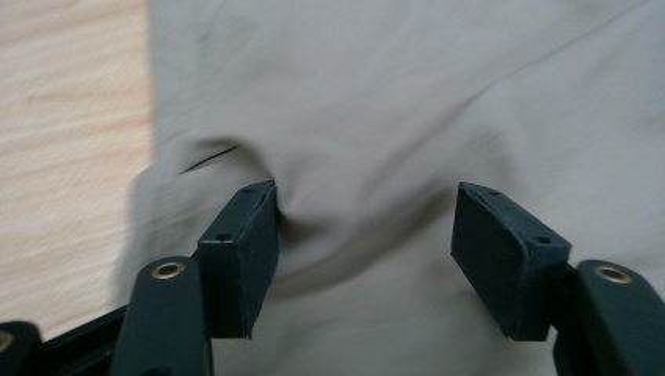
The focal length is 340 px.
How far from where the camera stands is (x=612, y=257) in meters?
0.098

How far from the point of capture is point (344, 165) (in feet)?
0.371

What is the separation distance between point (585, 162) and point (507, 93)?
0.039 meters

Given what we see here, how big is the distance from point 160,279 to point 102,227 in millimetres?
75

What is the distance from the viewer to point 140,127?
0.137 metres

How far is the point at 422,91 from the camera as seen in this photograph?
138 millimetres

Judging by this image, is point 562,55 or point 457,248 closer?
point 457,248

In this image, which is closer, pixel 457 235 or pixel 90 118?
pixel 457 235

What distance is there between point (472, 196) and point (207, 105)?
10.2 cm

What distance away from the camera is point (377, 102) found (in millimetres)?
134

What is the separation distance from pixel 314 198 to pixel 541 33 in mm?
143

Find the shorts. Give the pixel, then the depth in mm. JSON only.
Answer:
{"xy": [406, 118], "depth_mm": 127}

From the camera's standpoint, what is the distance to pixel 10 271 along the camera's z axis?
0.113 m

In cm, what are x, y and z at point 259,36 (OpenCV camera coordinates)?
(-3.4, -7.0, 15.6)

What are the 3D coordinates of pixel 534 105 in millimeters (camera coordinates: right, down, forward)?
(80, -33, 134)

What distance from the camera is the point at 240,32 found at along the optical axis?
15.8cm

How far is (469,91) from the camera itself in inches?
5.41

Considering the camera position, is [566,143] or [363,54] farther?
[363,54]
